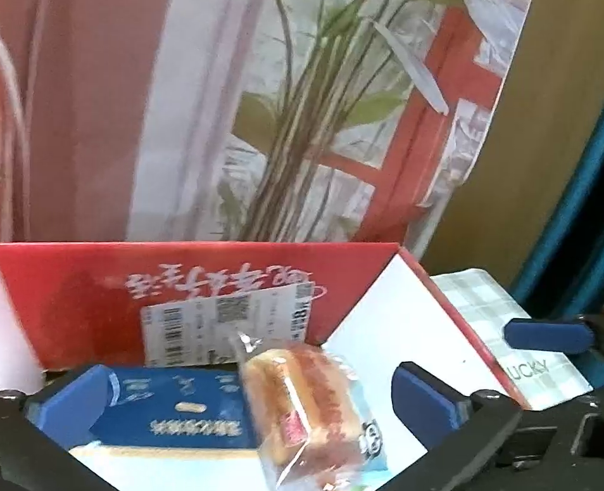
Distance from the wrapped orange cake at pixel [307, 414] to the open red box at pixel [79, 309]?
0.159m.
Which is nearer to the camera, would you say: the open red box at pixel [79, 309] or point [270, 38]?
The open red box at pixel [79, 309].
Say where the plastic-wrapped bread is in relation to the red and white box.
inside the box
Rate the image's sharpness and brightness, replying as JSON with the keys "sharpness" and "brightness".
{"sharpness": "slightly soft", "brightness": "bright"}
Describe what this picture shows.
Dark gripper fingers with blue pads reach toward an open red and white box holding a plastic-wrapped bread and a blue package, with a plant-patterned backdrop behind it.
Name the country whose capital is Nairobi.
Kenya
